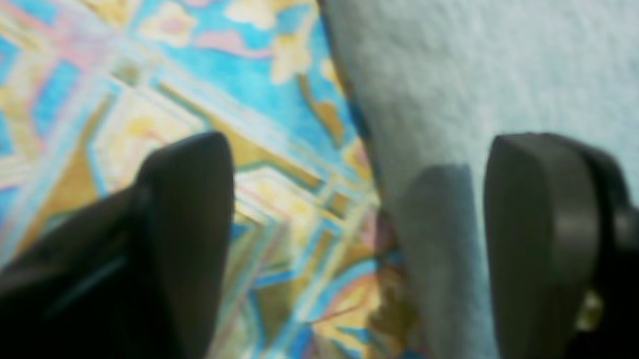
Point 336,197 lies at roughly 0.18 m from the camera.
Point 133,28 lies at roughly 0.18 m from the camera.
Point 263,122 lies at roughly 0.18 m from the camera.
